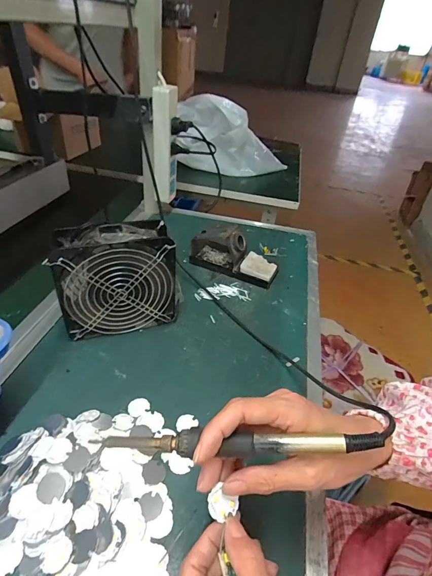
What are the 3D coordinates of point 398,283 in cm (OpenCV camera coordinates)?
(108.2, -2.9, 198.2)

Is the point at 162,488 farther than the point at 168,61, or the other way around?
the point at 168,61

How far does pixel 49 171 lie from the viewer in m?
0.717

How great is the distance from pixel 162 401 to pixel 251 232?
45.6 cm

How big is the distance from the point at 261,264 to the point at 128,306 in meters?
0.266

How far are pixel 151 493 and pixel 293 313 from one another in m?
0.334

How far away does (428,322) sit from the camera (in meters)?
1.770

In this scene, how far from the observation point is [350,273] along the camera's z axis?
2.042m

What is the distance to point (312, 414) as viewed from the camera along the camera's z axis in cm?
24.3

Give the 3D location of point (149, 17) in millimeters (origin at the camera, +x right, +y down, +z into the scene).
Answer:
(-108, -439, 542)

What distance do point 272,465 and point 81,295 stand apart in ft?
0.997

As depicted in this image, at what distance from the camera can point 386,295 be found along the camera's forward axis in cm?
190.2

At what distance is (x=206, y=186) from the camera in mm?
932

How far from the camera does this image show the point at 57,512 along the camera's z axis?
297mm

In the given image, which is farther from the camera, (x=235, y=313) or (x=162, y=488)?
(x=235, y=313)

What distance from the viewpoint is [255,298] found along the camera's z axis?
22.62 inches

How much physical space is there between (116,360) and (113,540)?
20.5 cm

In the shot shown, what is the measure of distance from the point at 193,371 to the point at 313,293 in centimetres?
27.0

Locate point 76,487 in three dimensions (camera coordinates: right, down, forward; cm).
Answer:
(-13.1, 18.7, 31.4)

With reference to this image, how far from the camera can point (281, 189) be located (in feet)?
3.385

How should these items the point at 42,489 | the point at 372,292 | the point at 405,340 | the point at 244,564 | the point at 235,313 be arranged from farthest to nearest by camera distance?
the point at 372,292
the point at 405,340
the point at 235,313
the point at 42,489
the point at 244,564

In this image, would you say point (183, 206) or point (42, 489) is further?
point (183, 206)

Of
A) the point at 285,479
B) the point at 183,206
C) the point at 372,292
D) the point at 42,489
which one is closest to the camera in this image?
the point at 285,479
